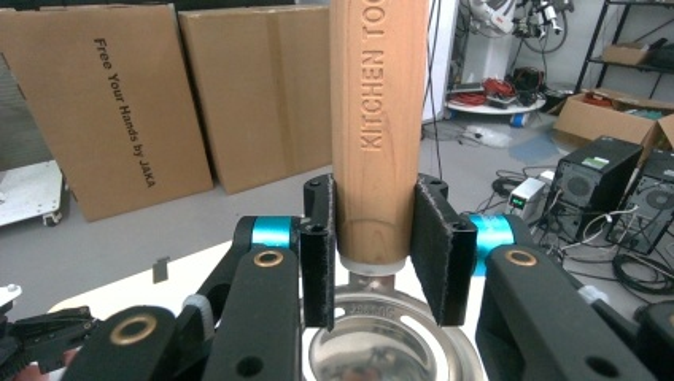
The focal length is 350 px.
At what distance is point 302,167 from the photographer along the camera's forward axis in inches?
78.73

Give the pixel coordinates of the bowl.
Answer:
(390, 340)

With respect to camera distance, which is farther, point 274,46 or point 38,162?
point 38,162

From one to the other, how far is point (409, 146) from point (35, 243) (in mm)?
1993

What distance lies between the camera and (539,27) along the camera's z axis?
240.7cm

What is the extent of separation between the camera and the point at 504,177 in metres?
1.97

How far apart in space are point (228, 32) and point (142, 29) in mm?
334

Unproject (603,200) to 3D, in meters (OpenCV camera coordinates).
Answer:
(1.115, 0.046, 1.434)

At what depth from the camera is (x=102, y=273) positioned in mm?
1362

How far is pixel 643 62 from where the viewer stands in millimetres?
2298

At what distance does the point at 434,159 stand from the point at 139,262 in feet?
5.65

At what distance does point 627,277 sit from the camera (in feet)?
4.26

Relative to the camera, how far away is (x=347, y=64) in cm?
8.9

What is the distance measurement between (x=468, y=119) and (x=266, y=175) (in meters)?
1.75

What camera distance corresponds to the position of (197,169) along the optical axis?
1.77 metres

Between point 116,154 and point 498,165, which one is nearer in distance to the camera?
point 116,154

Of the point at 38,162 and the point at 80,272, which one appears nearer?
the point at 80,272

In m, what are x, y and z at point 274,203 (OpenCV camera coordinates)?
(-0.316, 0.072, 1.751)
